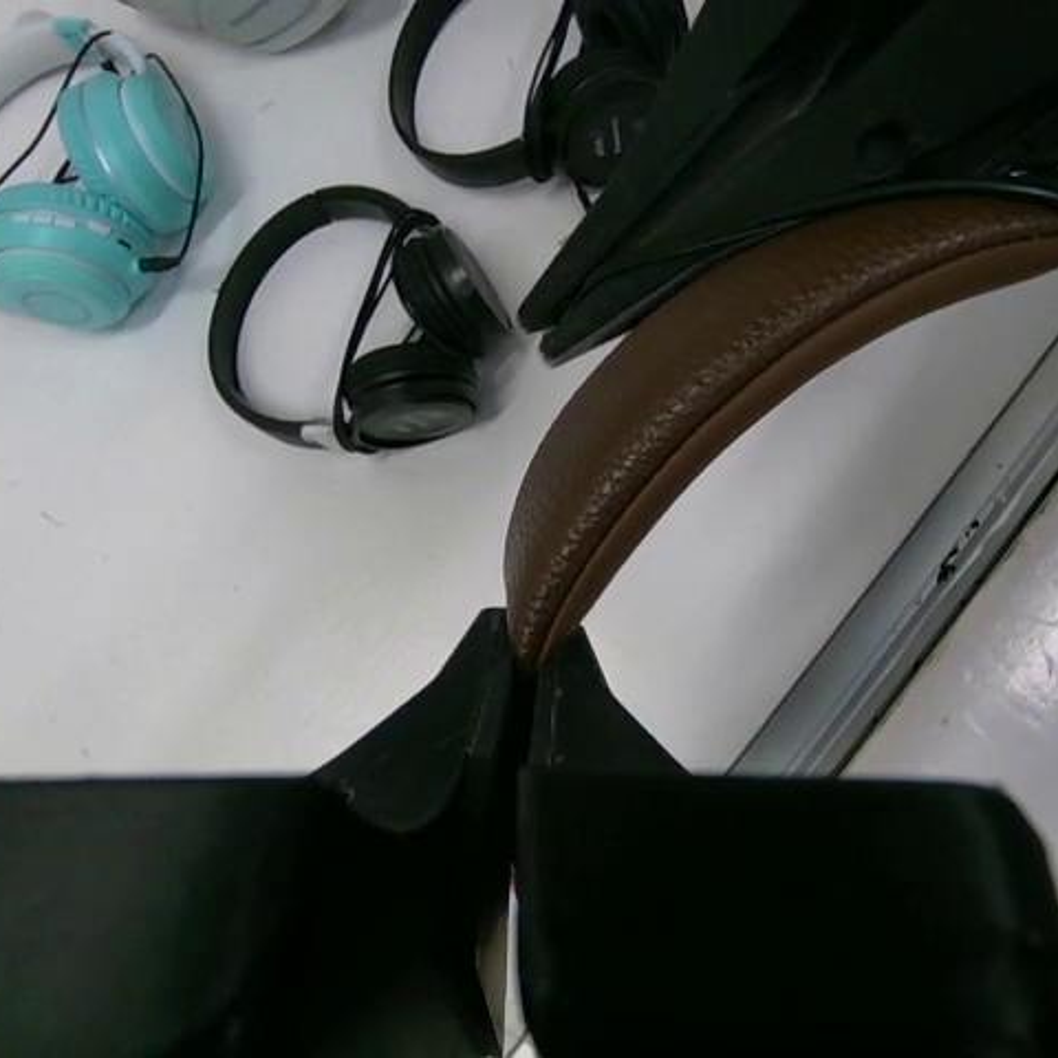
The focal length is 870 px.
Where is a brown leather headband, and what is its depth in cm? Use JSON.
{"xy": [825, 287], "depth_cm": 11.0}
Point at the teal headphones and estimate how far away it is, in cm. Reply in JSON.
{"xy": [67, 247], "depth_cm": 44.2}
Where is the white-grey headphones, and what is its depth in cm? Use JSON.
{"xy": [263, 31], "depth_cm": 49.8}
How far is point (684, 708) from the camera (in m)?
0.43
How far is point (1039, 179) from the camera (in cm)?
11.5
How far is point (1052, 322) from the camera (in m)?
0.45
